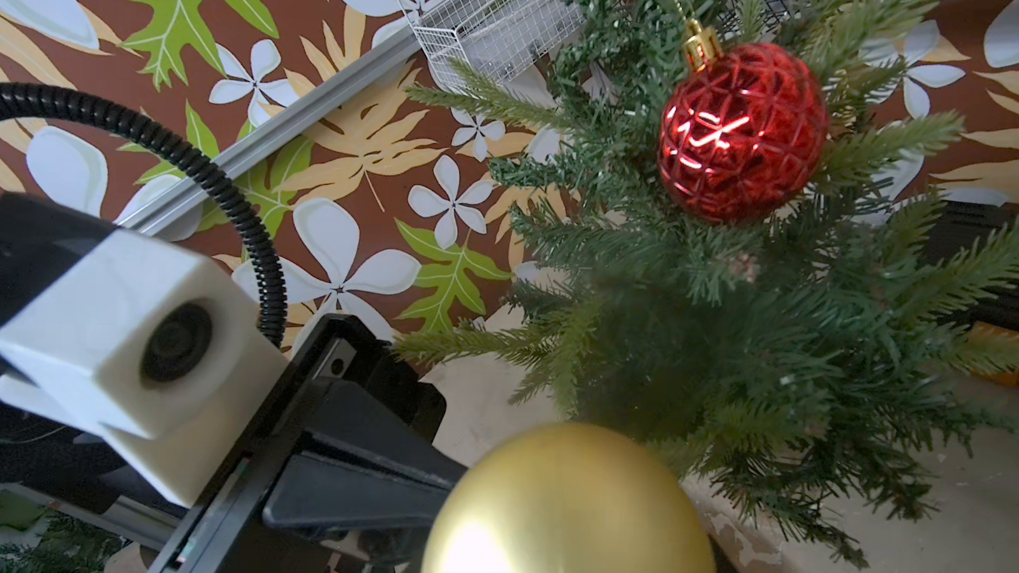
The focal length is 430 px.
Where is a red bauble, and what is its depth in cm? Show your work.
Pixel: (746, 116)
Opposite edges: (699, 70), (787, 200)
Span in the image = sqrt((787 - 699)**2 + (200 - 70)**2) = 157 px
Physical span ~ 4.8 cm
Depth = focal length * physical span / span in the image = 430 * 4.8 / 157 = 13.1 cm
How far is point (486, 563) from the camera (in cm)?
6.9
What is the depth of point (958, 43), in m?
0.401
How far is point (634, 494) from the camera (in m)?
0.073
